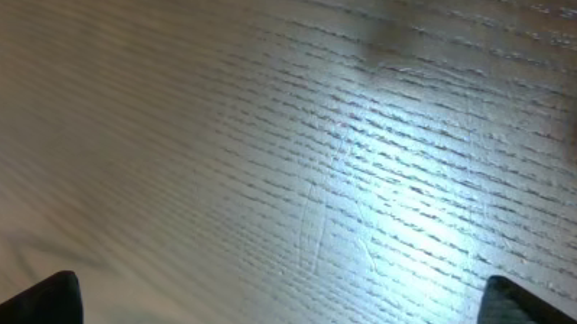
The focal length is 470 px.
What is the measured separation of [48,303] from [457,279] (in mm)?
109

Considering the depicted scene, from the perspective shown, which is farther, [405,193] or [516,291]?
[405,193]

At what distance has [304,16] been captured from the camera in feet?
0.431

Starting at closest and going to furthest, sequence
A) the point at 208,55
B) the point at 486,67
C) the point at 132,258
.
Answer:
1. the point at 486,67
2. the point at 208,55
3. the point at 132,258

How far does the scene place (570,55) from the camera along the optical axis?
103mm

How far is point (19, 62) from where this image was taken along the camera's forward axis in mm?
214

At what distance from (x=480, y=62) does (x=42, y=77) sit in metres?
0.186

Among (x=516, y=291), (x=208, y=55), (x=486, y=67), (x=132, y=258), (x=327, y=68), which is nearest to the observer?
(x=516, y=291)

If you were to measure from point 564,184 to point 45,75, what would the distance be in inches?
8.04

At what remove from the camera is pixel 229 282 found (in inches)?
7.72

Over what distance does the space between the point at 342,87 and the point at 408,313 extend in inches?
3.01

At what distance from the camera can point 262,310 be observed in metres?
0.192

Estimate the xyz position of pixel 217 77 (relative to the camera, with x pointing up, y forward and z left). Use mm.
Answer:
(29, 156, 24)

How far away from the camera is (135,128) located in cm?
18.9

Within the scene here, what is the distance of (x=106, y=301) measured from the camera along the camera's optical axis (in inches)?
10.18

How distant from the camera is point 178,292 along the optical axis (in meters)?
0.218

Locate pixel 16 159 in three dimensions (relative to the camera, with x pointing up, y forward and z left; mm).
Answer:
(1, 251, 148)

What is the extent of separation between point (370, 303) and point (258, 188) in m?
0.055

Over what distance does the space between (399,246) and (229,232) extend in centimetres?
6.9

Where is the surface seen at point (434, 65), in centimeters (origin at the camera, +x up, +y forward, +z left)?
(2.4, 11.8, -3.7)

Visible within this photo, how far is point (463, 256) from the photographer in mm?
136

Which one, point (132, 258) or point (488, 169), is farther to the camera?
point (132, 258)
